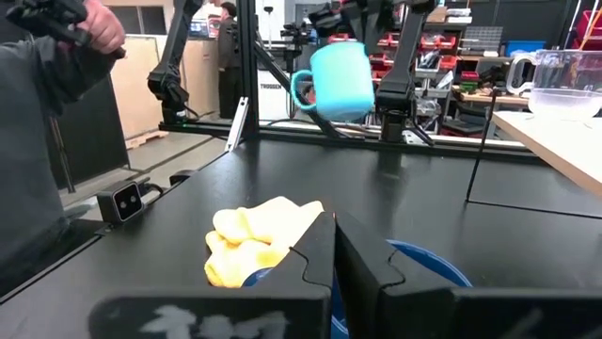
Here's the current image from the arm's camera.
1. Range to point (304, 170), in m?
0.617m.
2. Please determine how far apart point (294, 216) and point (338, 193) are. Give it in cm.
17.7cm.
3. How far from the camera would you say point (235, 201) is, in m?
0.497m.
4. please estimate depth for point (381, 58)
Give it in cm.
240.6cm.
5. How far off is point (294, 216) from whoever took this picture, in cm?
36.6cm.
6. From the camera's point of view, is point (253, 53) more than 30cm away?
Yes.
